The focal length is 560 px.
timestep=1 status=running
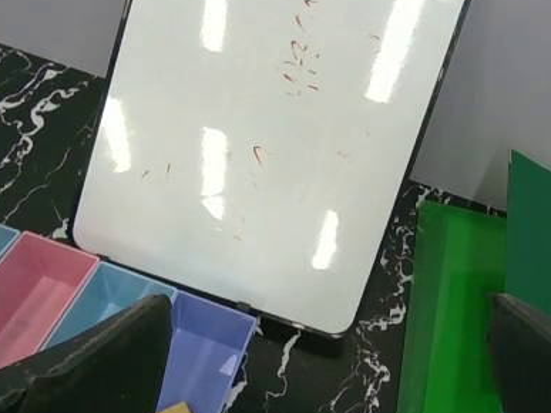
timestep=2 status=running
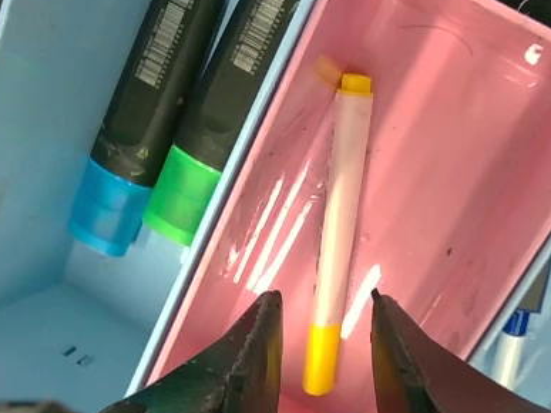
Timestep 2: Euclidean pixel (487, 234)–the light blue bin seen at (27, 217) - 158mm
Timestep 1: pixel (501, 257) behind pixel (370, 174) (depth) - 130mm
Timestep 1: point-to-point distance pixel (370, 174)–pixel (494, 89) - 196mm
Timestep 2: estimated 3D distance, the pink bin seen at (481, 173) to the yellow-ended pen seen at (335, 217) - 55mm
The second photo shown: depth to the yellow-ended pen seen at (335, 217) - 204mm
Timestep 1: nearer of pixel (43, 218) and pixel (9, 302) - pixel (9, 302)
